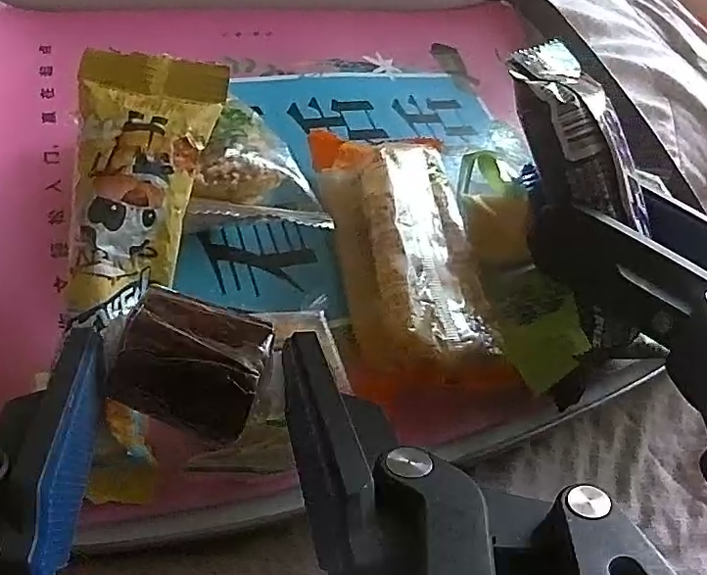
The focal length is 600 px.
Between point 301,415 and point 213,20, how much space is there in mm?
211

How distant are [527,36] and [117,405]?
29.3cm

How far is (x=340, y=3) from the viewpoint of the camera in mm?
281

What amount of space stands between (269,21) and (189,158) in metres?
0.150

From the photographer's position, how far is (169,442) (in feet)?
0.472

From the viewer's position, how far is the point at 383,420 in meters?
0.098

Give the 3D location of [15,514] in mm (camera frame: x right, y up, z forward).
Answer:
(-42, -32, 67)

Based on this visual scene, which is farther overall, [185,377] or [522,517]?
[185,377]

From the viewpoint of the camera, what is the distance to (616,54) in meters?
0.378

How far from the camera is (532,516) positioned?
0.270 ft

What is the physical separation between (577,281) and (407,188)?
0.260 feet

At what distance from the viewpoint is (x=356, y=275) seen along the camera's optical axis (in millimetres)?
194

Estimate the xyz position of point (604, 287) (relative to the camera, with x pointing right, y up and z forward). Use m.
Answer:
(0.058, -0.002, 0.130)

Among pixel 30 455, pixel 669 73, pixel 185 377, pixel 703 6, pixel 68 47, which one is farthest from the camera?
pixel 703 6

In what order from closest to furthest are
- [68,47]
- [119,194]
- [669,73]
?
[119,194], [68,47], [669,73]

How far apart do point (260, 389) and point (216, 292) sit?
78 millimetres

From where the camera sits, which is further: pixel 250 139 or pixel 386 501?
pixel 250 139

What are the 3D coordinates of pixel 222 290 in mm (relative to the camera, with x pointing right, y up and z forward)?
(-41, -1, 188)

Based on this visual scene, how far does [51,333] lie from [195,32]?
0.153 metres

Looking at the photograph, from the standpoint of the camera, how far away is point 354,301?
0.630ft

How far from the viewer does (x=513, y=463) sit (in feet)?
0.644

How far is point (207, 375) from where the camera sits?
11.0 cm

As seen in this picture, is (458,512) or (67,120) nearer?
(458,512)
